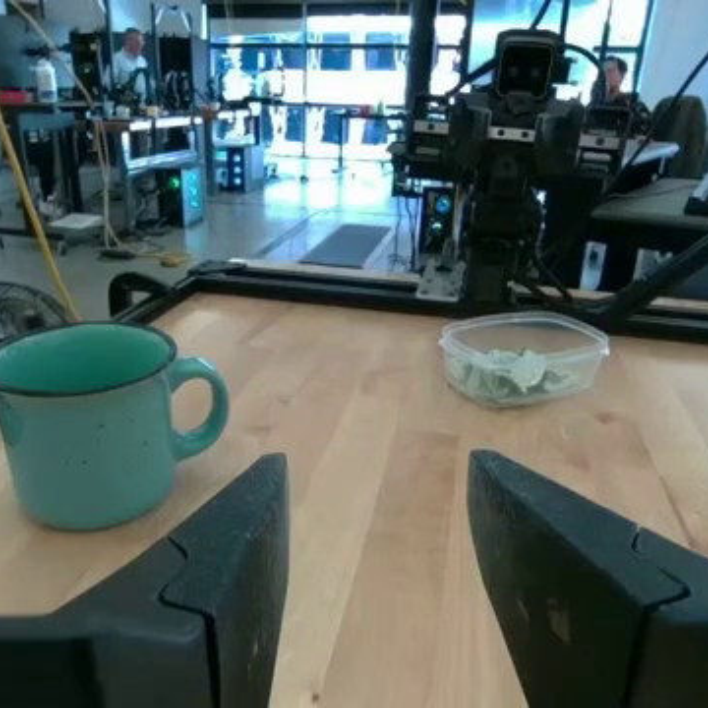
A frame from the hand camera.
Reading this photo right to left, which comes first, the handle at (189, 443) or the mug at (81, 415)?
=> The handle.
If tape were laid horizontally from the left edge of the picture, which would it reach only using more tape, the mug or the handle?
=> The handle.
